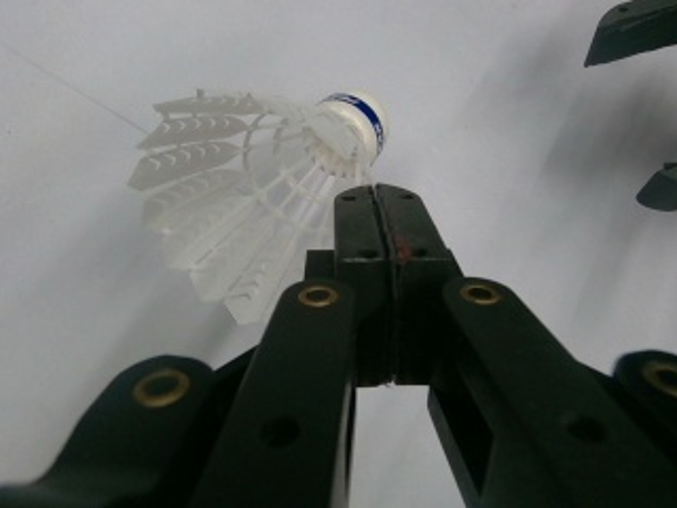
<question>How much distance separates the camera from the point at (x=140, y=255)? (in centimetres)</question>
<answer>16.2 cm.</answer>
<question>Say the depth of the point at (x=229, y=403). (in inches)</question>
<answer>2.7 in.</answer>
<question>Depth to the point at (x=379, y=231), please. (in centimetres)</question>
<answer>10.2 cm.</answer>
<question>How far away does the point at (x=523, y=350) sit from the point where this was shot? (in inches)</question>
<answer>2.5 in.</answer>
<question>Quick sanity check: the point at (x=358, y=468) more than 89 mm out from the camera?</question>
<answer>Yes.</answer>
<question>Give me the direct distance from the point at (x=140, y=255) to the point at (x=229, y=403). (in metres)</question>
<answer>0.111 m.</answer>
